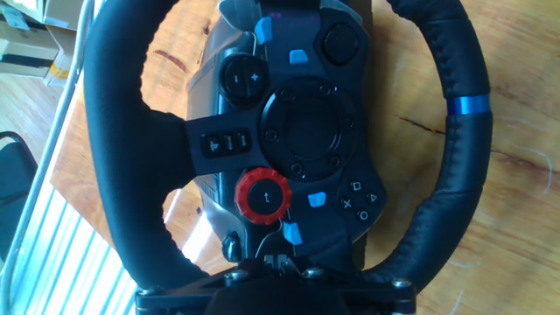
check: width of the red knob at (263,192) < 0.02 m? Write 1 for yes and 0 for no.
0
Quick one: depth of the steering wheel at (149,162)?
The camera is 21.9 cm from the steering wheel at (149,162).
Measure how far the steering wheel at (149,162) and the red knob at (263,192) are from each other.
Roughly 7.3 cm.
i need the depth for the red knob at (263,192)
25.1 cm or so.
